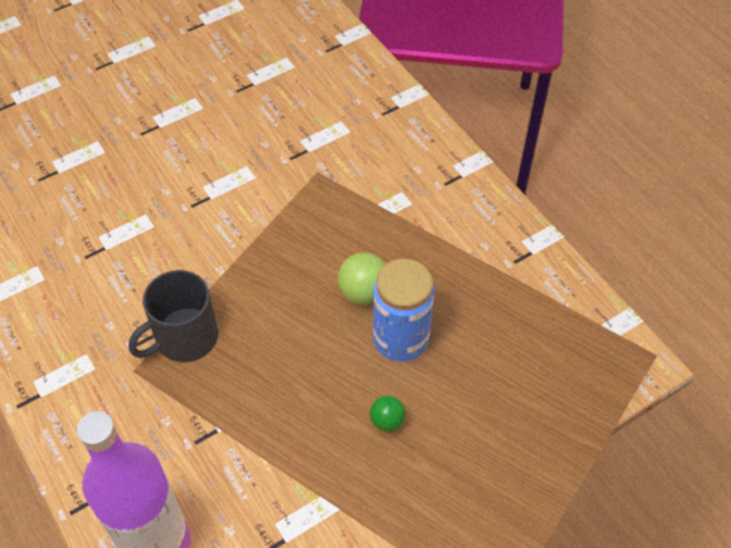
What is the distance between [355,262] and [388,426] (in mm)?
214

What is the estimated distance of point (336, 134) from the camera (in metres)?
1.426

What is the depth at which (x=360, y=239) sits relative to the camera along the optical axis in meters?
1.317

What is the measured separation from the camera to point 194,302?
123.7 cm

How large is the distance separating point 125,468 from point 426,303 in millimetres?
399

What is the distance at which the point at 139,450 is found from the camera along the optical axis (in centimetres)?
91.9

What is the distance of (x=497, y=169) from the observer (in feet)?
4.561

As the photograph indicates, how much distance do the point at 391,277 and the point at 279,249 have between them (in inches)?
9.41

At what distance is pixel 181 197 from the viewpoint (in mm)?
1360

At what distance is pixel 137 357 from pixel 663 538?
1227 mm

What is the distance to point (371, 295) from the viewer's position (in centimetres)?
121.7

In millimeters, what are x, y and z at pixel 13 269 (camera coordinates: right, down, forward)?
(-466, -6, 1292)

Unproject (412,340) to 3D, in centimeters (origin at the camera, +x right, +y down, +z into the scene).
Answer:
(5.7, 8.0, 116.8)

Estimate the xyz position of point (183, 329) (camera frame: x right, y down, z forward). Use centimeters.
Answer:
(-21.4, 6.6, 114.9)

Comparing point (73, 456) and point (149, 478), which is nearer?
point (149, 478)

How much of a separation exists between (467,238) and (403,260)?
211 millimetres

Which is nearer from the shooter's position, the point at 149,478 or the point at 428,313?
the point at 149,478

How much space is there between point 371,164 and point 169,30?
42.2 cm

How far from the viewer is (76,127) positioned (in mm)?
1432

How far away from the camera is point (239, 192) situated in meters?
1.365
